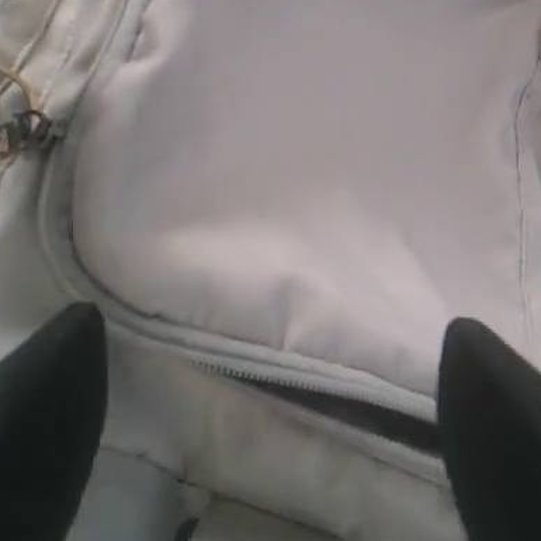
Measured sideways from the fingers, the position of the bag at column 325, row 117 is 2.2 centimeters right.
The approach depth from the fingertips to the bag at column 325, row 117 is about 17.0 centimeters.
